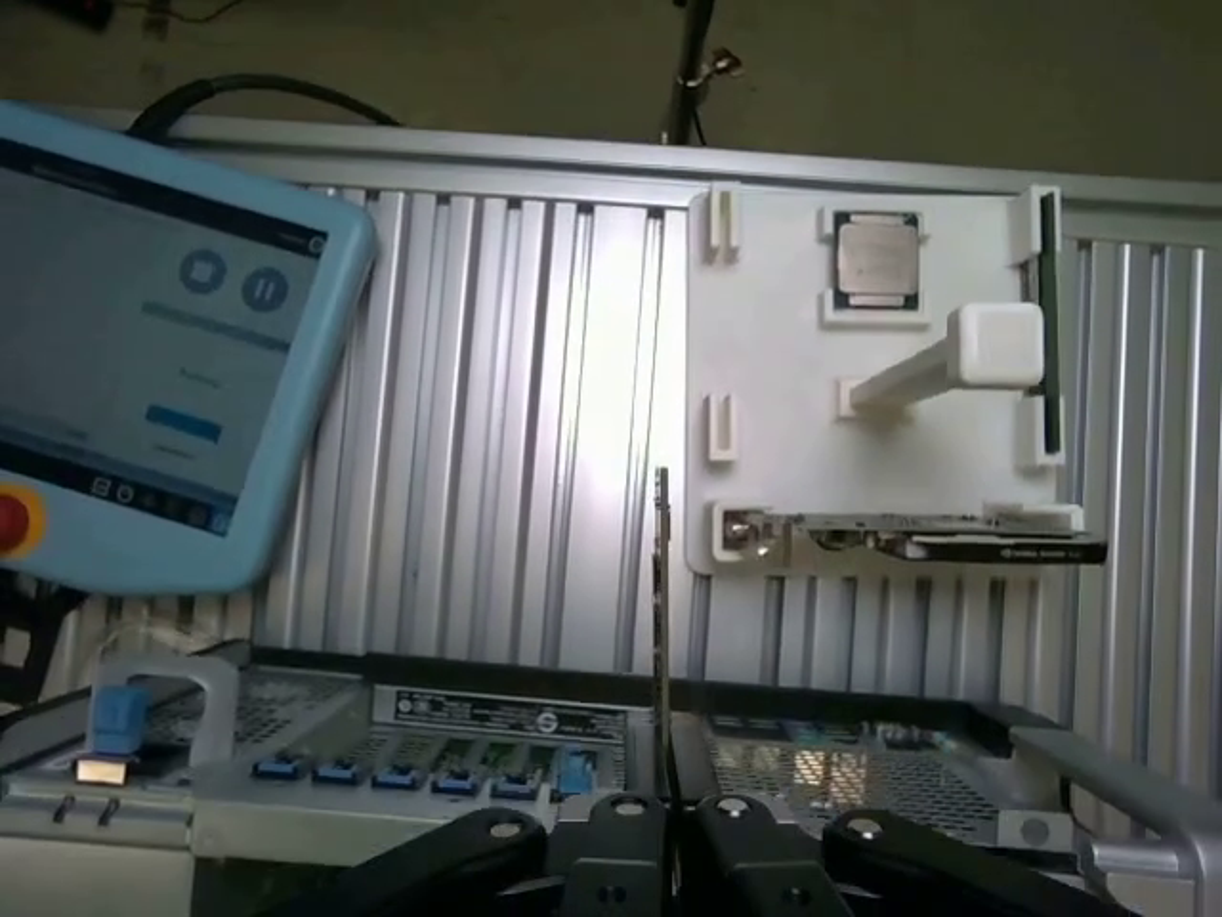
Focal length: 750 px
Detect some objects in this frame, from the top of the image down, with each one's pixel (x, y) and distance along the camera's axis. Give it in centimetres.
- white plastic fixture: [722, 201], 39.4 cm
- white plastic fixture: [1026, 239], 39.1 cm
- blue tablet controller: [174, 325], 38.7 cm
- white plastic fixture: [984, 346], 26.1 cm
- white plastic fixture: [720, 409], 39.2 cm
- white plastic fixture: [1032, 455], 38.4 cm
- white plastic fixture: [1068, 518], 36.0 cm
- metal server chassis: [235, 799], 23.6 cm

